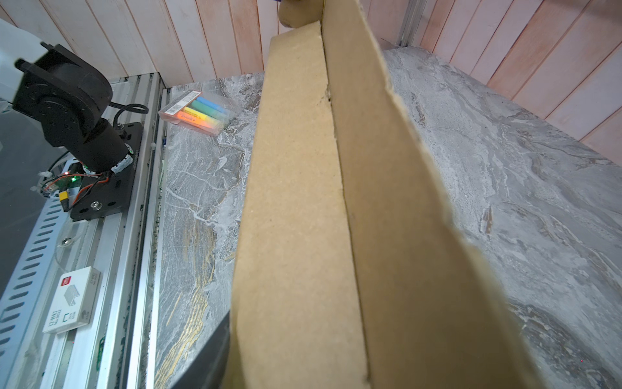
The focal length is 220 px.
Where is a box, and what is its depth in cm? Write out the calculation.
Location: (70, 313)
Opposite edges: (54, 295), (92, 307)
Size in pixels = √((92 - 54)² + (307 - 295)²) = 40 px
Actual size ≈ 4.0 cm
Depth = focal length · actual size / size in pixels = 220 · 4.0 / 40 = 22.0 cm
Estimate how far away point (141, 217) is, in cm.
32.7
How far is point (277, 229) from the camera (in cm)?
9.0
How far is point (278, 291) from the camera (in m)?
0.075
